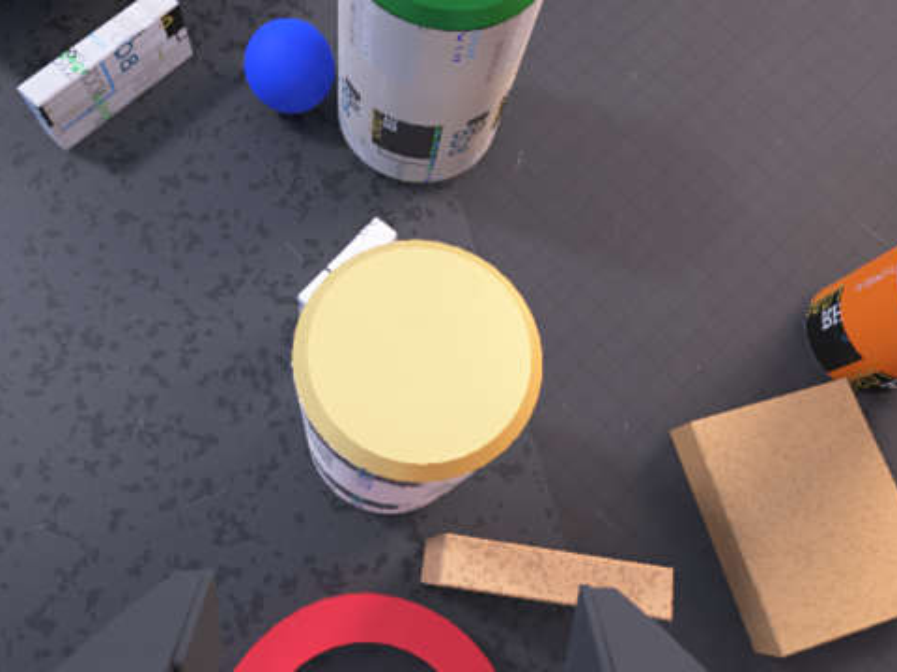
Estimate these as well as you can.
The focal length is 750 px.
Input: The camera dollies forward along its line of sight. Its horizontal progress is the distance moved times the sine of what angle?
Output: 19 deg
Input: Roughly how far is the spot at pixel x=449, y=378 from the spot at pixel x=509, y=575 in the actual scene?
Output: 8.8 cm
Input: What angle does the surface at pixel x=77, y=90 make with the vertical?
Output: 1 deg
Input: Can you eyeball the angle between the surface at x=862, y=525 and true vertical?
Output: 90 deg
